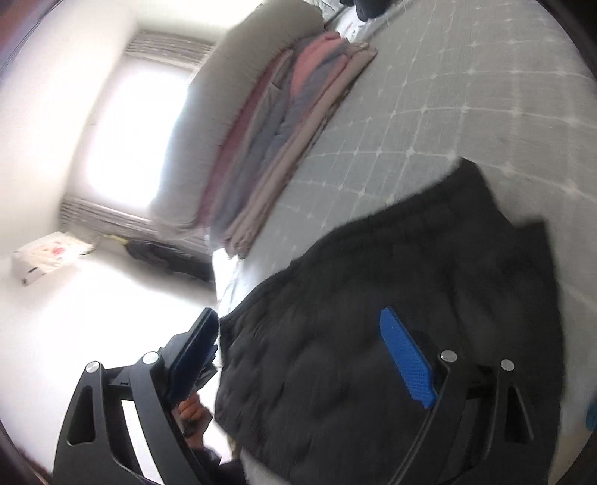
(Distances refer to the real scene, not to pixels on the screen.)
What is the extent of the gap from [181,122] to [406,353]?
2.279 feet

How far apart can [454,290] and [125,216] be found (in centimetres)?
271.4

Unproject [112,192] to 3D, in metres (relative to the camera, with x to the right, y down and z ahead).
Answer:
(-2.008, -0.612, 1.904)

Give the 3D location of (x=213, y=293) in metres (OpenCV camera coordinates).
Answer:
(-0.818, 0.463, 2.210)

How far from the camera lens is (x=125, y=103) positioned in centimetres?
168.7

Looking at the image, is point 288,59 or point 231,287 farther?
point 231,287

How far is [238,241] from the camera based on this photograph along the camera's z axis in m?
0.815

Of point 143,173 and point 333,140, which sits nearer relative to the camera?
point 333,140

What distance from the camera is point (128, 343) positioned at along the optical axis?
46.25 inches

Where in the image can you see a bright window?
(127,123)

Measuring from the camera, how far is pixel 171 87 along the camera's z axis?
5.993 feet

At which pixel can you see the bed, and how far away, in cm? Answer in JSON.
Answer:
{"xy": [373, 137], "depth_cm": 33.7}

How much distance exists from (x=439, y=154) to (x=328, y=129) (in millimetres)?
368

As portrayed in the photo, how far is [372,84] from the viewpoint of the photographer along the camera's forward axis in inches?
15.27

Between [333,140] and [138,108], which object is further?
[138,108]

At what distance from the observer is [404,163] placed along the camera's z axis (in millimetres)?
258

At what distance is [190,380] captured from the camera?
0.235 ft

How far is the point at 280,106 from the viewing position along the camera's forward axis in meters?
0.545
